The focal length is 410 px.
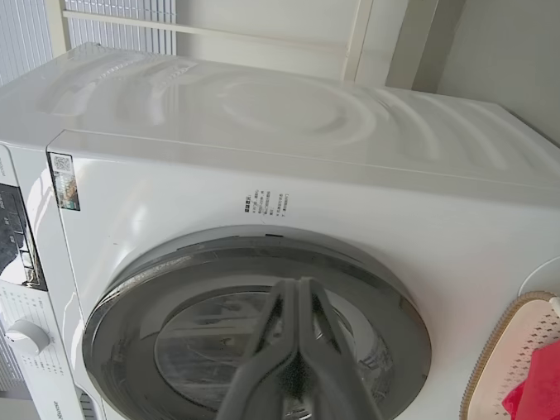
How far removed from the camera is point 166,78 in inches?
24.11

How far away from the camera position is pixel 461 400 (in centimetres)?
63.7

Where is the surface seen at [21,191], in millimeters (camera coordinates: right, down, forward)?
(-280, -20, 434)

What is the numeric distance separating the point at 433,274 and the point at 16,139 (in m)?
0.488

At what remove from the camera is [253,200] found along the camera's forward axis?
0.432 meters

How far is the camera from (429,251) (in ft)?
1.538

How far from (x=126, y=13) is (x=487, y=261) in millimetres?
1089

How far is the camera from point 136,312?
0.483 metres

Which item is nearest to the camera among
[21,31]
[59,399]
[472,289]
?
[472,289]

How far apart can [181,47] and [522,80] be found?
2.829 feet

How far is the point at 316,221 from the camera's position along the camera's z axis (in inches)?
17.55

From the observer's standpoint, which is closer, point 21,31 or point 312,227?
point 312,227

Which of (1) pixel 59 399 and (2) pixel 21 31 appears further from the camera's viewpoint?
(2) pixel 21 31

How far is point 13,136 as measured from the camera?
0.419m

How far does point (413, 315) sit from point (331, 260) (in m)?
0.132

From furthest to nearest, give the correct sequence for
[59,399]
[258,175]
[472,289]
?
[59,399] > [472,289] > [258,175]

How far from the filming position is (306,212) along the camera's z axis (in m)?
0.440

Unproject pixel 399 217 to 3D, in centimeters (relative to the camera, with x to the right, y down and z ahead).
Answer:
(12.9, 0.7, 44.1)

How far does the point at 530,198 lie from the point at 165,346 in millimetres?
493

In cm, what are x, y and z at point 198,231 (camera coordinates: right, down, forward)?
(-9.3, 2.4, 45.3)

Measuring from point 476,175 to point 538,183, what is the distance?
0.076 meters

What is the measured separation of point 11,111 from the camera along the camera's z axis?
46.6 cm

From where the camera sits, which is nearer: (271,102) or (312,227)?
(312,227)
